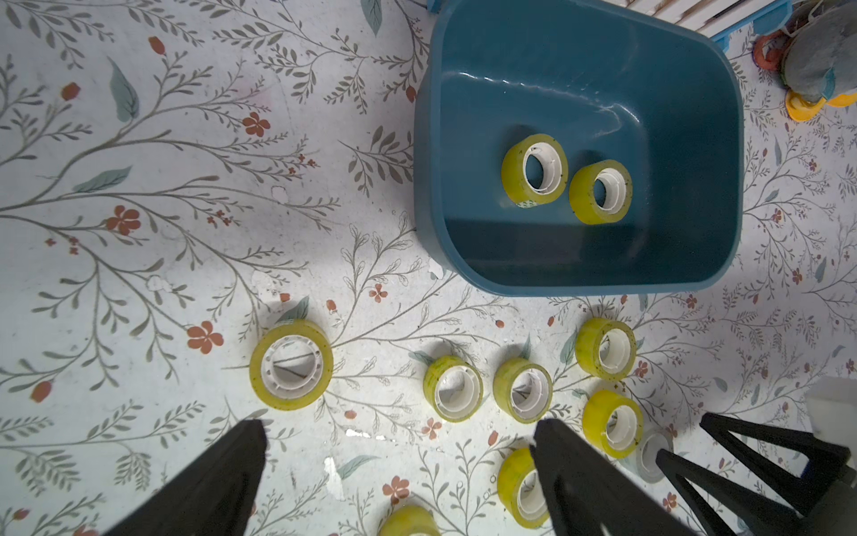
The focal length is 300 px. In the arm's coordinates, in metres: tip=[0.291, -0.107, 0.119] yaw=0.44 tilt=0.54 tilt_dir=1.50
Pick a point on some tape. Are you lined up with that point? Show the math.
Tape: at (540, 146)
Where the gripper would land: (360, 341)
Gap right in the image ≈ 0.135 m
Gap up in the image ≈ 0.134 m
Image right, in the arm's axes = (cos(yaw), sin(yaw)) = (cos(0.44), sin(0.44)) = (0.905, 0.426)
Image up, in the arm's axes = (-sin(yaw), cos(yaw)) = (-0.426, 0.905)
Move = gap right · image right + gap up · image up = 0.135 · (0.905, 0.426) + 0.134 · (-0.426, 0.905) = (0.065, 0.179) m
New position = tip + move = (0.291, -0.107) + (0.065, 0.179) = (0.356, 0.072) m
Length of the move = √(0.065² + 0.179²) = 0.190 m
Lined up (within 0.02 m)? 0.190 ≥ 0.02, so no
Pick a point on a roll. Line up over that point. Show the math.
Roll: at (608, 172)
Where the gripper would land: (360, 341)
Gap right in the image ≈ 0.206 m
Gap up in the image ≈ 0.122 m
Image right, in the arm's axes = (cos(yaw), sin(yaw)) = (cos(0.44), sin(0.44)) = (0.905, 0.426)
Image up, in the arm's axes = (-sin(yaw), cos(yaw)) = (-0.426, 0.905)
Move = gap right · image right + gap up · image up = 0.206 · (0.905, 0.426) + 0.122 · (-0.426, 0.905) = (0.134, 0.198) m
New position = tip + move = (0.291, -0.107) + (0.134, 0.198) = (0.425, 0.091) m
Length of the move = √(0.134² + 0.198²) = 0.239 m
Lined up already (within 0.02 m)? 0.239 ≥ 0.02, so no
